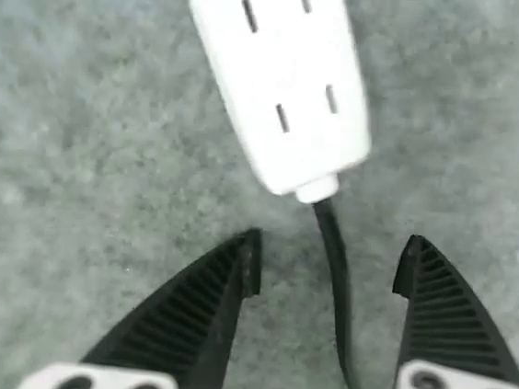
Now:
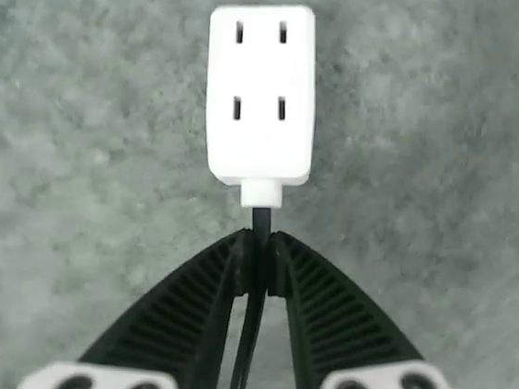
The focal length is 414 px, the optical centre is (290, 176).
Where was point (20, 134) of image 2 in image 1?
out of view
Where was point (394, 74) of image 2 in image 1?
[408, 173]
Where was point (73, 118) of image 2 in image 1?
out of view
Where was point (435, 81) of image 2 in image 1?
[448, 190]
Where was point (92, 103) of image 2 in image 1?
[13, 114]
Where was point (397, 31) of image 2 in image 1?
[425, 126]
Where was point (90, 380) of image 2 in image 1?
on the gripper
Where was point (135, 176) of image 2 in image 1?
[49, 227]
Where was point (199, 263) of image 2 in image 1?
on the gripper
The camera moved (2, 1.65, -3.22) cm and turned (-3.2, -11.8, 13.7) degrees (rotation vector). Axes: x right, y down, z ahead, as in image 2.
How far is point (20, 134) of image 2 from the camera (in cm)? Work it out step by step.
Same point in image 1: out of view, so can't triangulate
Depth by eye ≈ 12.8 cm
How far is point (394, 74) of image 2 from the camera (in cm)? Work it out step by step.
Same point in image 1: (408, 173)
Lens distortion: small
Without the rotation = (408, 173) rotated by (3.2, 11.8, -13.7) degrees = (500, 108)
Parallax in x = 500 − 394 = 106 px
Pixels from centre = 500 − 290 = 210 px
Depth = (focal length × move right − pixels from centre × move ahead) / parallax = (414 × 2 − 210 × (-3.22)) / 106 = (828 − (-676.2)) / 106 = 1504.2 / 106 = 14.2 cm
